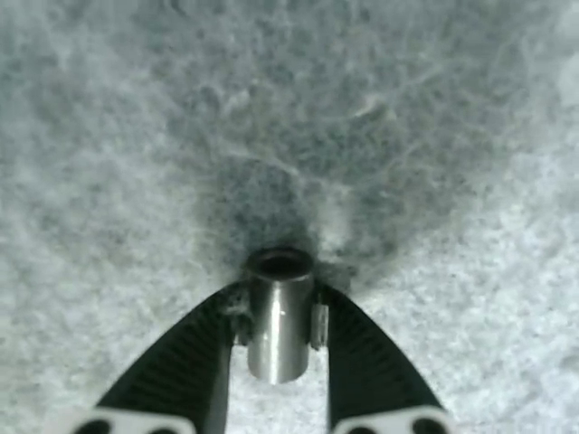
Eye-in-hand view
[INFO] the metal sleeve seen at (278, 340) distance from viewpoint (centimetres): 12
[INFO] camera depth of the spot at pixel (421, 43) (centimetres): 11
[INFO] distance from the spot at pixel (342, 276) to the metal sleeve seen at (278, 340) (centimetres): 4
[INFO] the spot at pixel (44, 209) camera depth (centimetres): 13
